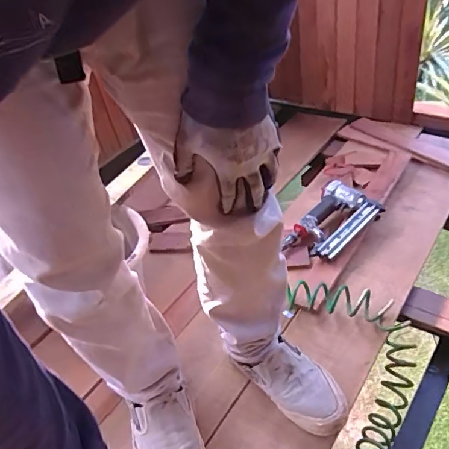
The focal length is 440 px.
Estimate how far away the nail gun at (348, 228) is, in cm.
106.8
